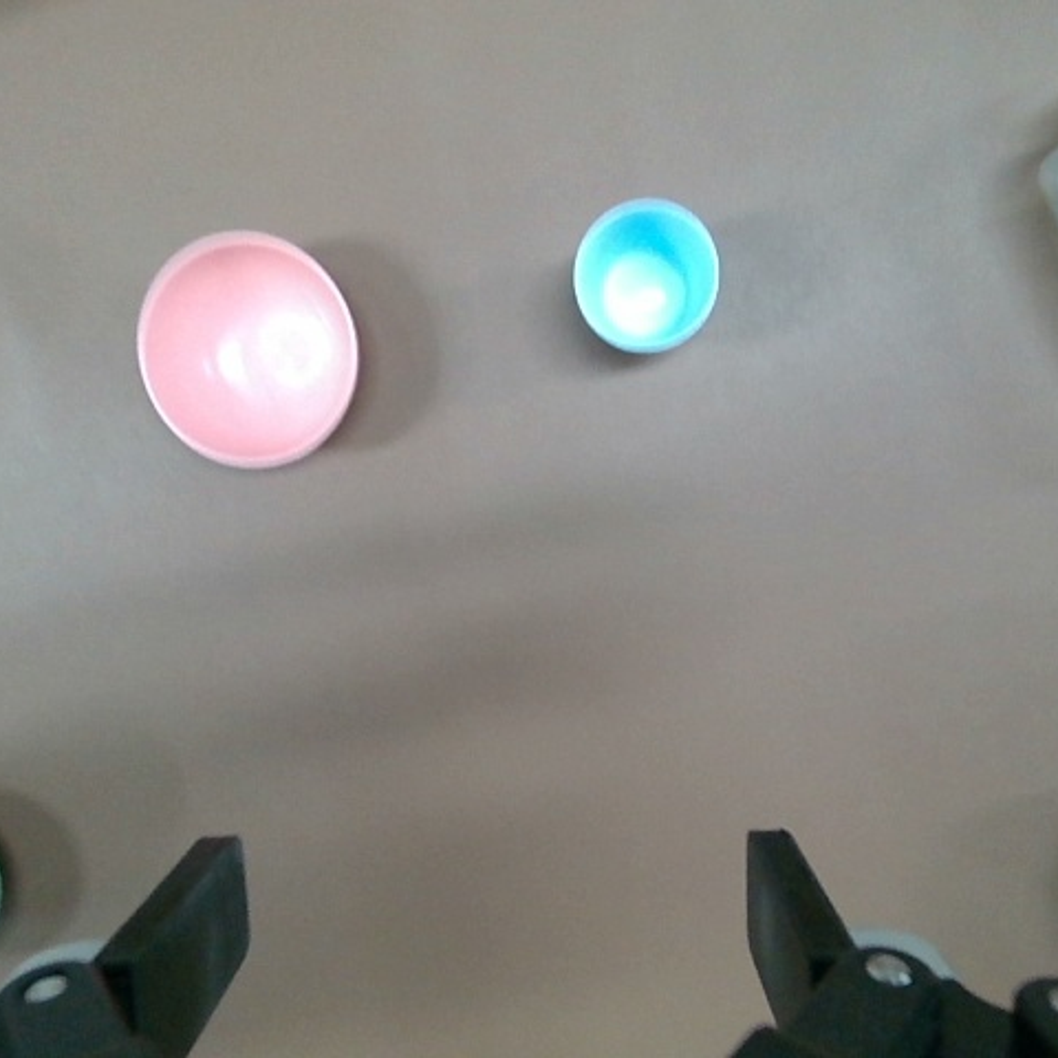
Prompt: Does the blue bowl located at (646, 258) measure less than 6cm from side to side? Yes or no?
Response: No.

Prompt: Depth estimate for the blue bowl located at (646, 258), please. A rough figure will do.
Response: Estimated at 52cm.

